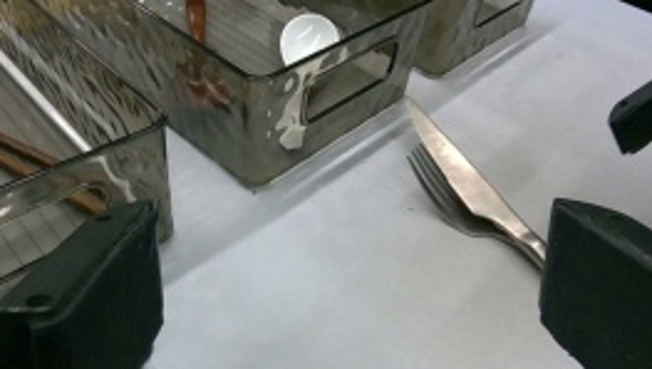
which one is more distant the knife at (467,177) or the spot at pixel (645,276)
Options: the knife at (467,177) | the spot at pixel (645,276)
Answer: the knife at (467,177)
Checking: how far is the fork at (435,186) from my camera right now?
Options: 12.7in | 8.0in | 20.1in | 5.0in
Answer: 12.7in
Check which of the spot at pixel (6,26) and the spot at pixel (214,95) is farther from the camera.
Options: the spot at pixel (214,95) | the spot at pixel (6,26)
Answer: the spot at pixel (6,26)
